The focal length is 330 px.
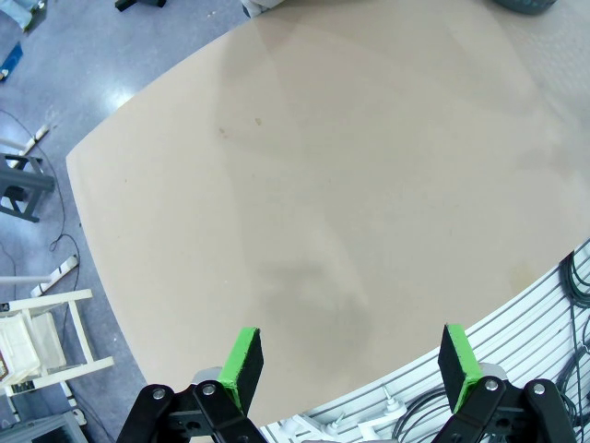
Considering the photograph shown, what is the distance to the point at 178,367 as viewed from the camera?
1.560ft

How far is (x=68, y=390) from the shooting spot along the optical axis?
150.0cm

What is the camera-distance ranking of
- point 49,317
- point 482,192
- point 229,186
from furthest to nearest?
point 49,317 > point 229,186 > point 482,192

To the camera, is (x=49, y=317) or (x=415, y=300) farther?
(x=49, y=317)

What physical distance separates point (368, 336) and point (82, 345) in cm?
162.1

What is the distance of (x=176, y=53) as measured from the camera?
4.806ft

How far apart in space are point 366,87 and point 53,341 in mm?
1888

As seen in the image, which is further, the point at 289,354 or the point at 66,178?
the point at 66,178

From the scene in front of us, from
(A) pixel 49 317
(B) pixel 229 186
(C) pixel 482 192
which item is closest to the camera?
(C) pixel 482 192

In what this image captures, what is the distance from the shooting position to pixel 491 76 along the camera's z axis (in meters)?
0.413

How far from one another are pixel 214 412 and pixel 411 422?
23.63 inches

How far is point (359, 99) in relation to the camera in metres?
0.449

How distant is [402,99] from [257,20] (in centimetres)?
27.8

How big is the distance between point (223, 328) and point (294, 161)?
0.262 m

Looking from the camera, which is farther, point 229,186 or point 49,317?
point 49,317

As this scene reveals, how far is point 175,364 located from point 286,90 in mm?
457

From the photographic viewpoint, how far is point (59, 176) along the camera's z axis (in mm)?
1575

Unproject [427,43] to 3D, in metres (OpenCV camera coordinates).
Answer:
(0.204, -0.281, 0.435)

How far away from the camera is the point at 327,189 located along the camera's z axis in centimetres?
45.1

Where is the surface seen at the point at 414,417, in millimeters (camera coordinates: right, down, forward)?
(225, 363, 529)

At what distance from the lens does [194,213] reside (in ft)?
1.590

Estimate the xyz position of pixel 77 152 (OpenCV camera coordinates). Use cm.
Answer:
(-42.4, -14.2, 54.2)

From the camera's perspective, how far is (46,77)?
5.473ft
